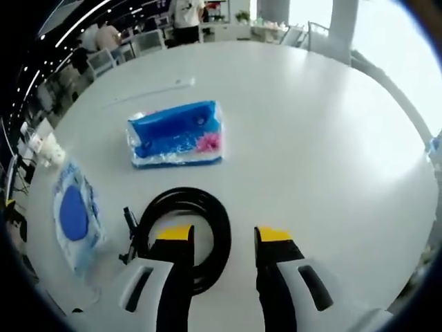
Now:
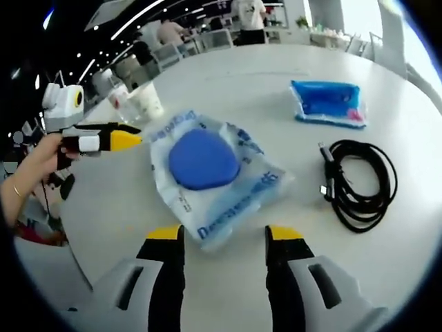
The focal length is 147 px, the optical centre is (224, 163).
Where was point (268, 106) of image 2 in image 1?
[120, 149]
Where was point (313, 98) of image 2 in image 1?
[154, 134]
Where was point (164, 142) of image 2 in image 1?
[59, 196]
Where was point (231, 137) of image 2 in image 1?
[86, 194]
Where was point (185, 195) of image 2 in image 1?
[68, 244]
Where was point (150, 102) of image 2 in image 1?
[53, 151]
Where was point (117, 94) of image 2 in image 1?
[33, 145]
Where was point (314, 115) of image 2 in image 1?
[151, 157]
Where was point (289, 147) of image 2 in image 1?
[118, 204]
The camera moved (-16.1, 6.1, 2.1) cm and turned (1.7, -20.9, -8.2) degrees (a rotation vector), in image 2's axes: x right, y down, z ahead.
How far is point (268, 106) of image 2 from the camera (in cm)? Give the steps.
In image 1: (120, 149)
Lens distortion: too large to triangulate
Depth by eye ~ 22.5 cm
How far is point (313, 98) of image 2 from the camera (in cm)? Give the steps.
In image 1: (154, 134)
Lens distortion: too large to triangulate
Depth by eye ~ 18.6 cm
